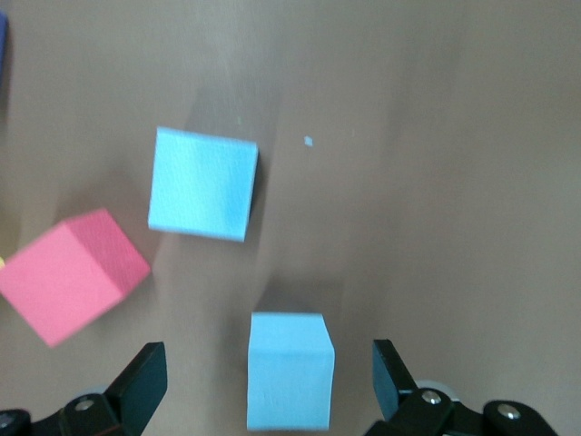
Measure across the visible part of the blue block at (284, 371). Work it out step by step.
True span ≈ 5.4 cm
Edges: (248, 371), (332, 372)
Span in pixels = √((332 − 248)² + (372 − 371)²) = 84 px
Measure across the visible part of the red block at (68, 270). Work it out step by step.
True span ≈ 5.9 cm
Edges: (44, 235), (99, 315)
Span in pixels = √((99 − 44)² + (315 − 235)²) = 97 px
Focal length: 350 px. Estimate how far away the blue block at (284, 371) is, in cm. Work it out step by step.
Distance from the camera = focal length × true span ÷ span in pixels = 350 × 5.4 ÷ 84 = 22.5 cm
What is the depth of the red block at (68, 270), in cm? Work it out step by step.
Distance from the camera = focal length × true span ÷ span in pixels = 350 × 5.9 ÷ 97 = 21.3 cm
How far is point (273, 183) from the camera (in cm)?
27.3
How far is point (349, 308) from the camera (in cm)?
29.5
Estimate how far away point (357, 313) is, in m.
0.30
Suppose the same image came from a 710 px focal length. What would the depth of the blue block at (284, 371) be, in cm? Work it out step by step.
Distance from the camera = focal length × true span ÷ span in pixels = 710 × 5.4 ÷ 84 = 45.6 cm
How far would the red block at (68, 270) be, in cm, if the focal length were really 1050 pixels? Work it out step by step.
Distance from the camera = focal length × true span ÷ span in pixels = 1050 × 5.9 ÷ 97 = 63.9 cm
